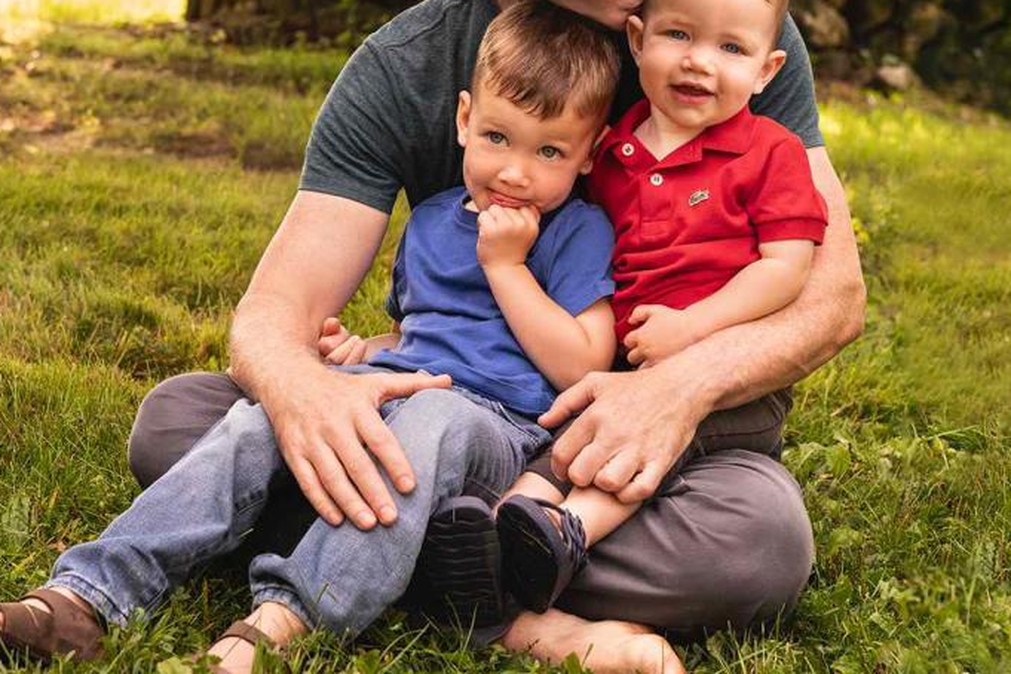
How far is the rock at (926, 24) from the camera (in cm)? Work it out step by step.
Opposite edges: (937, 2), (915, 40)
Actual size ≈ 28.3 cm
Size in the image = √((937 − 915)² + (40 − 2)²) = 44 px
Focal length ≈ 1530 px
Distance = focal length × actual size ÷ size in the image = 1530 × 28.3 ÷ 44 = 984.1 cm
